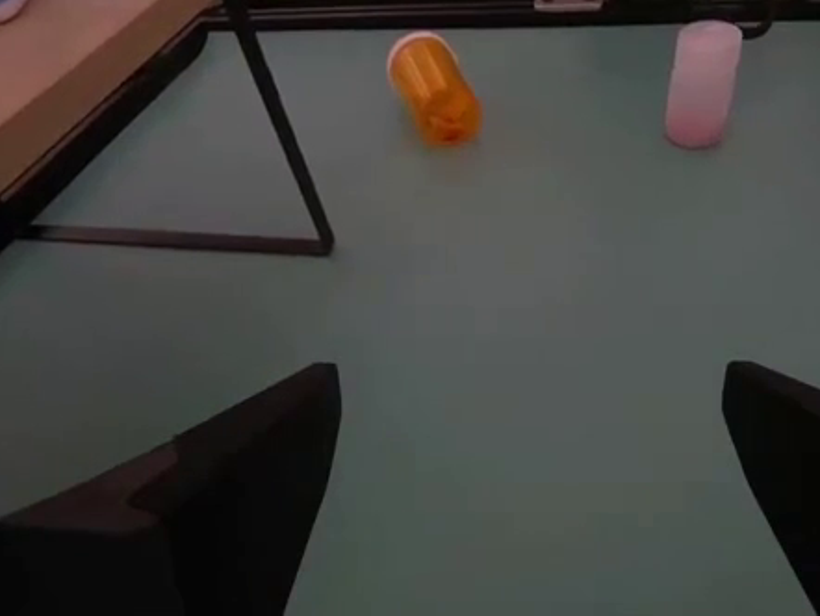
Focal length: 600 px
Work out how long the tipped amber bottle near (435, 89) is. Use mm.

~75 mm

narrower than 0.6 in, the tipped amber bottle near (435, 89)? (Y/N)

N

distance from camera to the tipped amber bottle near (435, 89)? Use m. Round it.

~0.35 m

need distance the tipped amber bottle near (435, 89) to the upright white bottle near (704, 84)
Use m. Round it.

~0.15 m

